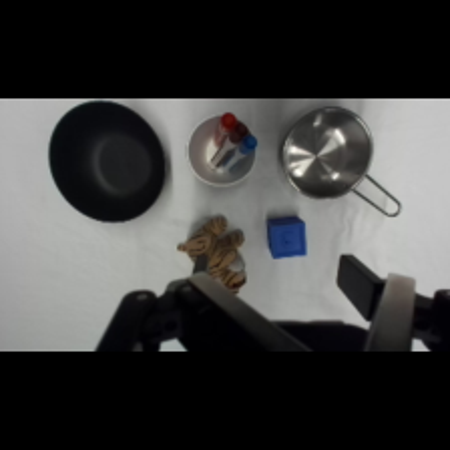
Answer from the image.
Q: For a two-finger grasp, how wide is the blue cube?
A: In reality, the blue cube is 5.5 cm wide.
